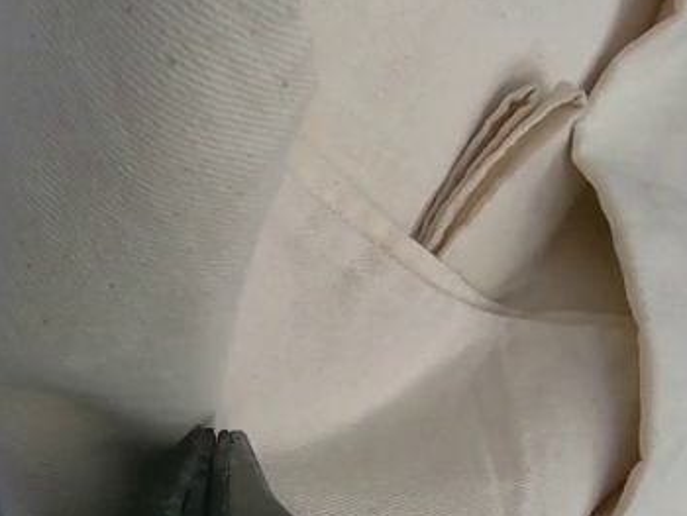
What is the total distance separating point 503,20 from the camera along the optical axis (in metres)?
0.17

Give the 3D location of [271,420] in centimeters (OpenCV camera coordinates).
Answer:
(-1.5, 3.3, 15.5)

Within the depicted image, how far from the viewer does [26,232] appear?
3.74 inches

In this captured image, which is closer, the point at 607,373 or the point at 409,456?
the point at 409,456

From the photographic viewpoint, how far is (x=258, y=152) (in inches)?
4.14

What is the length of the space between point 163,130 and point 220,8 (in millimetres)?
16

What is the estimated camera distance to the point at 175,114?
95mm

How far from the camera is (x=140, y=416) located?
117 millimetres

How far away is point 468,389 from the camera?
193 mm

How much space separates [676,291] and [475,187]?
0.09 metres

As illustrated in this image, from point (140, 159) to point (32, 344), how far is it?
0.098 feet

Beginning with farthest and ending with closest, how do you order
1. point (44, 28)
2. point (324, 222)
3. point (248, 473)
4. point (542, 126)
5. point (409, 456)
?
1. point (542, 126)
2. point (409, 456)
3. point (324, 222)
4. point (248, 473)
5. point (44, 28)

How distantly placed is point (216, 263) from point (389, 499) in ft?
0.27

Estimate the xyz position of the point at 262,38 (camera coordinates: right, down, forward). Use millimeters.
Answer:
(-10, -27, 97)

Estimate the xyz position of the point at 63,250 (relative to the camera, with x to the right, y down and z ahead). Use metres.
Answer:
(-0.037, -0.001, 0.097)

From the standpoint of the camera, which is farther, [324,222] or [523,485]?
[523,485]

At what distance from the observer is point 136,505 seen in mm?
98

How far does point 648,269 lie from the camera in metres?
0.22

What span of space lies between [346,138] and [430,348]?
63mm

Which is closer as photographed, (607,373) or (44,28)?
(44,28)

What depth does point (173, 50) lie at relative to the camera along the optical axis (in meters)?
0.09

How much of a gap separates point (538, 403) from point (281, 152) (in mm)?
119

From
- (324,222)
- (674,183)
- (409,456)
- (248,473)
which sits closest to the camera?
(248,473)
